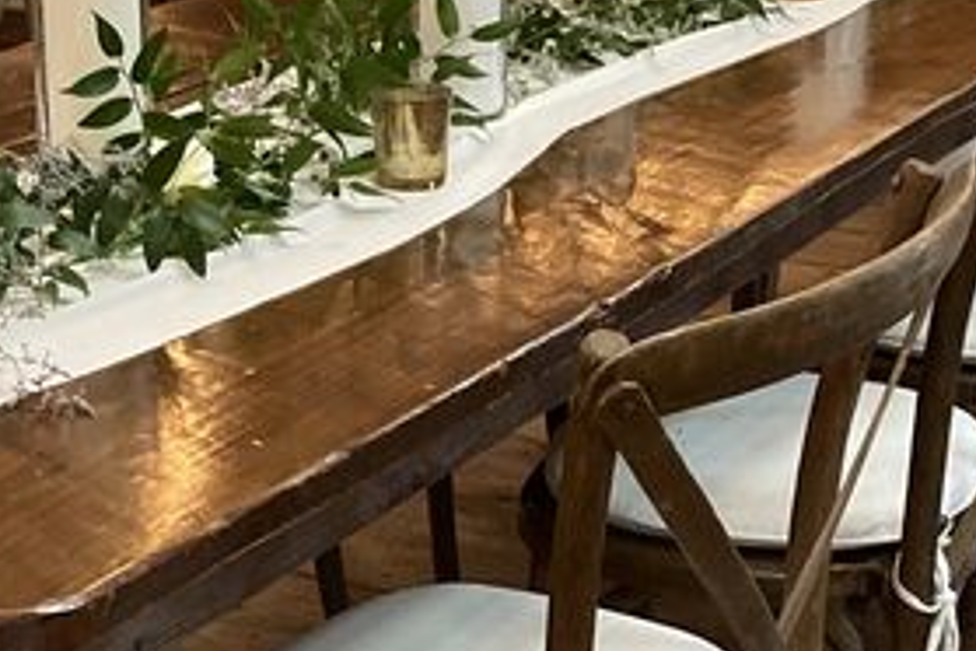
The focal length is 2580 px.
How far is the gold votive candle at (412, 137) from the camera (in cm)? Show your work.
Edge pixels: (413, 81), (413, 193)
Actual size ≈ 9.8 cm
Apparent size = 193 − 81 = 112 px
Depth = focal length × actual size / apparent size = 2580 × 9.8 / 112 = 225.8 cm
